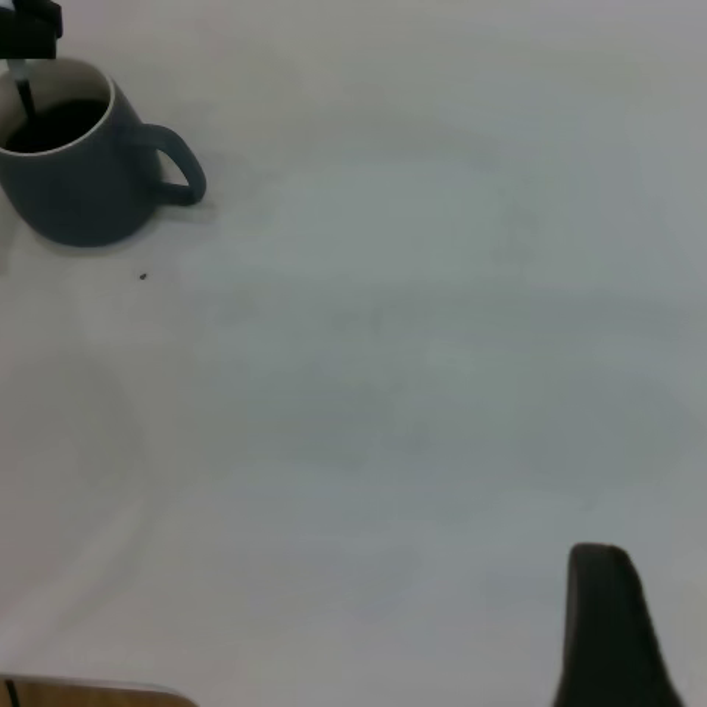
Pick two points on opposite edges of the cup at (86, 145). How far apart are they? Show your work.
True size ≈ 9.0 cm
Edge pixels: (3, 186), (139, 119)
Size in the image = √((139 - 3)² + (186 - 119)²) = 152 px
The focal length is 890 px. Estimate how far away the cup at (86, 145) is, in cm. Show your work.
Depth = focal length · true size / size in the image = 890 · 9.0 / 152 = 52.7 cm
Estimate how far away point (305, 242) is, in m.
0.580
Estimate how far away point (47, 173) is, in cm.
52.4
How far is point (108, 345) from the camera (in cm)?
54.1
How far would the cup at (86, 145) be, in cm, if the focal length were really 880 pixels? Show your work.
Depth = focal length · true size / size in the image = 880 · 9.0 / 152 = 52.1 cm
